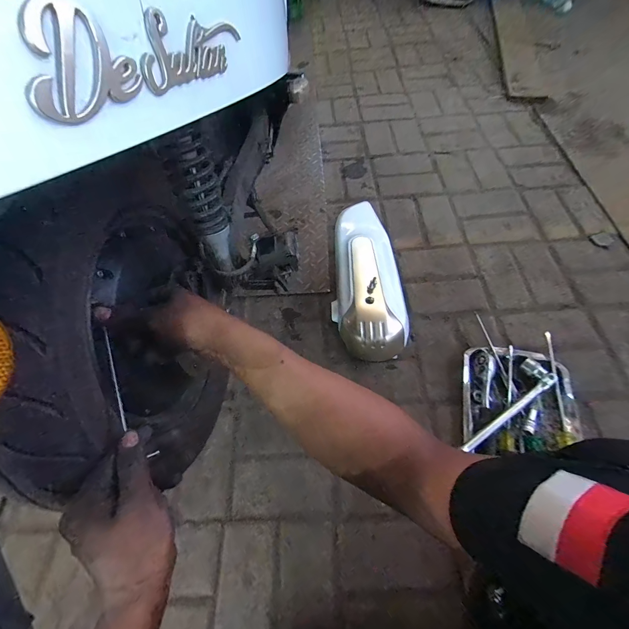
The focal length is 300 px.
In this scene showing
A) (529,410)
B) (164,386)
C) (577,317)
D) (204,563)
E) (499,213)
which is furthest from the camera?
(499,213)

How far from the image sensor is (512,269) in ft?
2.563

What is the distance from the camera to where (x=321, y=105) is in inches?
44.46

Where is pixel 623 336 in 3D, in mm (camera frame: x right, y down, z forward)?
(721, 52, 690)

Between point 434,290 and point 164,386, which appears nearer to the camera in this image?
point 164,386

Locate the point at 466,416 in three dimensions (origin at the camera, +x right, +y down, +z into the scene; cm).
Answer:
(32.1, 21.5, 62.2)

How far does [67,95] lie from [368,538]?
67.5 cm

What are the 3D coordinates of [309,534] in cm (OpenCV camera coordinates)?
(-0.9, 41.1, 55.3)

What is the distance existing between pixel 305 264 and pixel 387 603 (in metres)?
0.727

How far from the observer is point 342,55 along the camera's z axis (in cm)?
145.2

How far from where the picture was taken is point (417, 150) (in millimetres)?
1086

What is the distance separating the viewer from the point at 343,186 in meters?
0.988

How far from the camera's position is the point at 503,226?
0.877 metres

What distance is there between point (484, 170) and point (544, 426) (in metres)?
0.804

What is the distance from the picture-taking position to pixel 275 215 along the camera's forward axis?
0.918m

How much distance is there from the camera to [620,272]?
2.650 feet

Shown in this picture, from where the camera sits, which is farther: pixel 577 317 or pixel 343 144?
pixel 343 144

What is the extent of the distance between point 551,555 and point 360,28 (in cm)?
199.8

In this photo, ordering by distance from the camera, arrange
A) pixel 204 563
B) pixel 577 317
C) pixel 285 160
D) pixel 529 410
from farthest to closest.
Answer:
pixel 285 160 → pixel 577 317 → pixel 529 410 → pixel 204 563

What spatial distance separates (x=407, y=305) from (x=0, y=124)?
72.5cm

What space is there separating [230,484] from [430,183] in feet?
3.296

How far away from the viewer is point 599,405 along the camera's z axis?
25.92 inches
